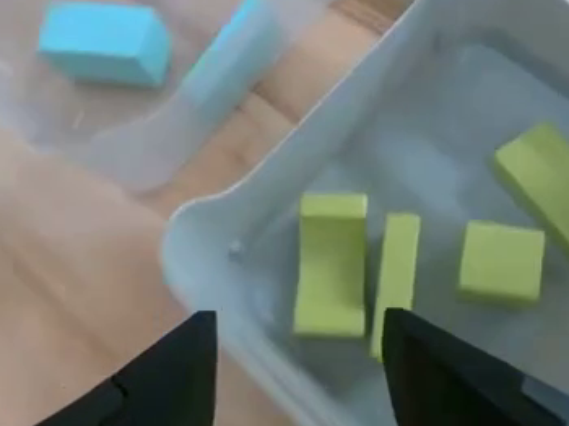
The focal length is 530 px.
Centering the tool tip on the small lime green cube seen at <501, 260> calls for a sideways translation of 0.088m right.
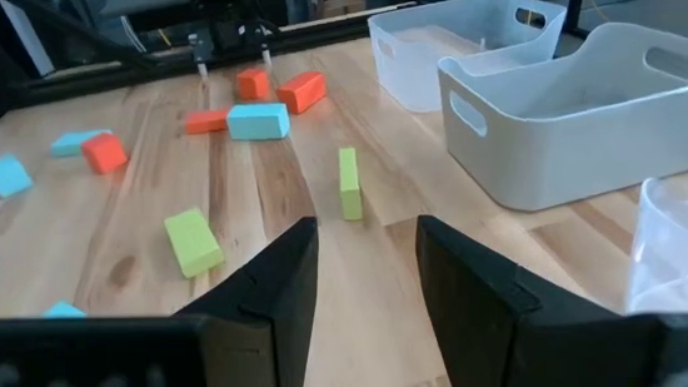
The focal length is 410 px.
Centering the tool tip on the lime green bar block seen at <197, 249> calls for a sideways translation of 0.110m left.
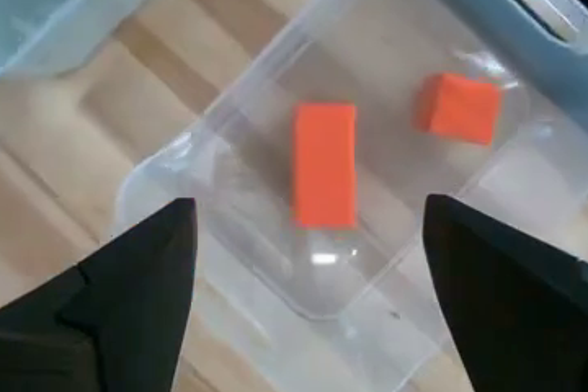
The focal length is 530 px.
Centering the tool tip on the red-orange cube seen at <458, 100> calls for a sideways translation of 0.083m right.
